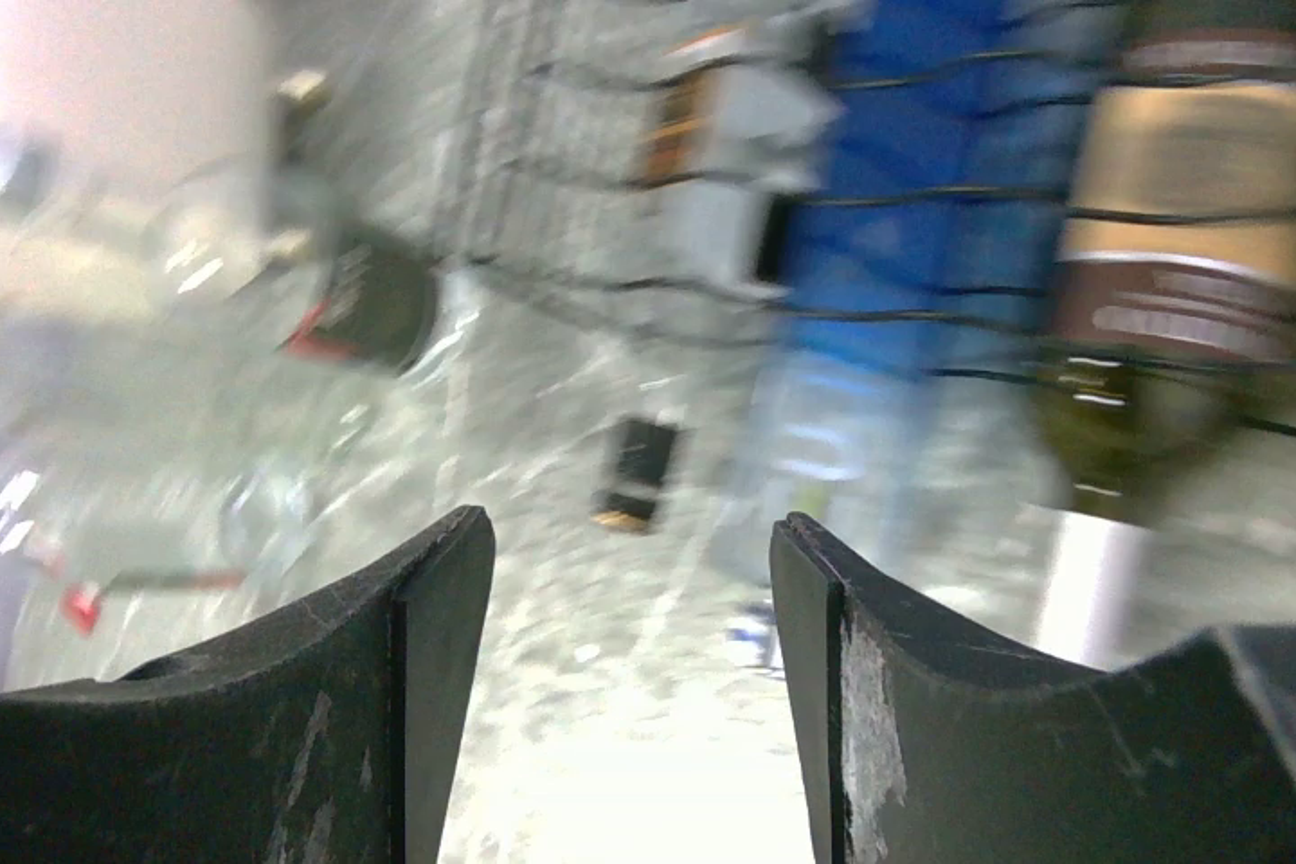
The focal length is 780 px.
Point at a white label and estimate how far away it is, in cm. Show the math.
Location: (1095, 558)
Edge pixels: (1050, 579), (1128, 600)
Size in the image = √((1128 − 1050)² + (600 − 579)²) = 81 px
Physical size ≈ 2.5 cm
Depth = focal length × physical size ÷ size in the image = 780 × 2.5 ÷ 81 = 24.1 cm
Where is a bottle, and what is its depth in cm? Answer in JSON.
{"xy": [1185, 292], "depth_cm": 23.2}
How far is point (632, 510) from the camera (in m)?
0.337
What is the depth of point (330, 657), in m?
0.080
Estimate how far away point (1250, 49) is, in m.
0.233
